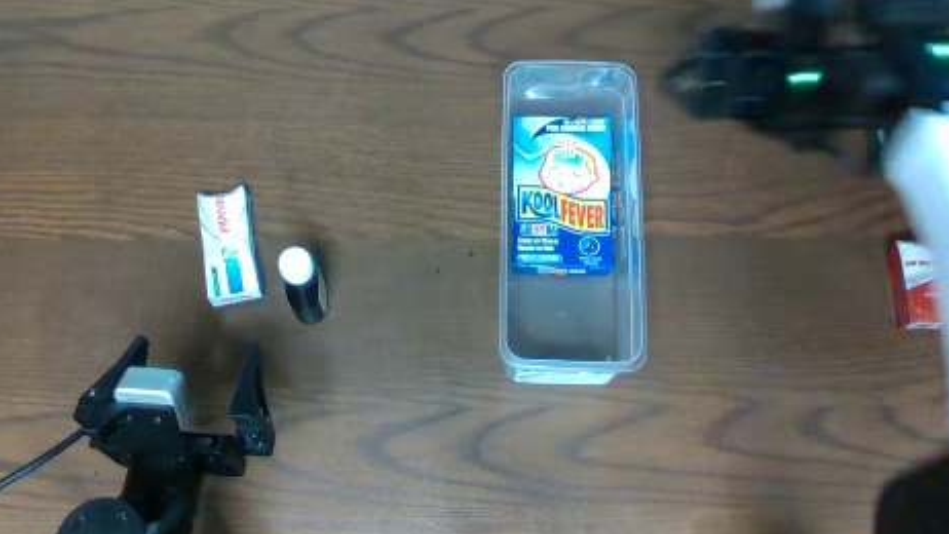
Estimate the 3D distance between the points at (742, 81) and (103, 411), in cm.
52.5
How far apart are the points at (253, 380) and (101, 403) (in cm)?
11.3
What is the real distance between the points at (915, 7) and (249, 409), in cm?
51.6
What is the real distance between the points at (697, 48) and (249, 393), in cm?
42.5
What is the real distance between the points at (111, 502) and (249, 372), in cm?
15.7
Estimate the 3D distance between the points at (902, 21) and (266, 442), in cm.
52.2
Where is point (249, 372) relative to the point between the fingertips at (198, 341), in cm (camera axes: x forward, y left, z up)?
-3.4, -4.8, -2.2
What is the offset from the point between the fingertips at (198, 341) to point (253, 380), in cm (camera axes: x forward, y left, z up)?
-3.9, -5.2, -2.8
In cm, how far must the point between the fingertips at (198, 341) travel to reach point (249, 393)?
8.0
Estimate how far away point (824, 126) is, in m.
0.65
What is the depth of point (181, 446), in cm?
68.7
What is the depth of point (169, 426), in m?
0.71
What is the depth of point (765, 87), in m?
0.67
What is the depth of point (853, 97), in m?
0.55
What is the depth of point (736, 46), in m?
0.67
